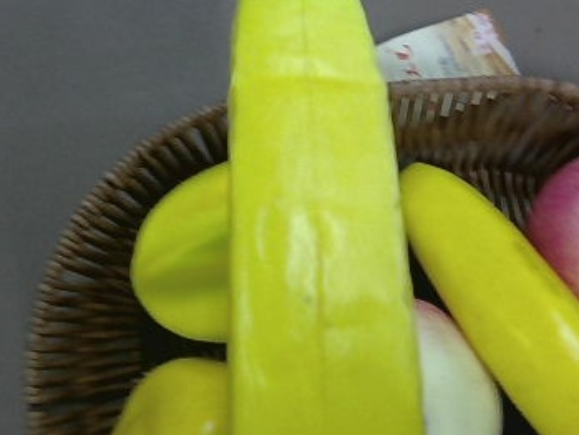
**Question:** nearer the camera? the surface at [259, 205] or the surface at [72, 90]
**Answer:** The surface at [259, 205].

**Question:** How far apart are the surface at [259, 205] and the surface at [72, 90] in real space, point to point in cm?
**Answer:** ~24.9 centimeters.

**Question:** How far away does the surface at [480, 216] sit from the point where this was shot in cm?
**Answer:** ~28.0 centimeters.

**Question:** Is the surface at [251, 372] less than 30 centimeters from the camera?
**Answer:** Yes.

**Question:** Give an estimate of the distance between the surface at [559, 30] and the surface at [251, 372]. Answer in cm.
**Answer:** ~30.8 centimeters.

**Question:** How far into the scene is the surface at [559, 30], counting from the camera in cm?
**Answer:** ~38.2 centimeters.

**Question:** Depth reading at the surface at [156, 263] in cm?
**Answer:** ~27.0 centimeters.

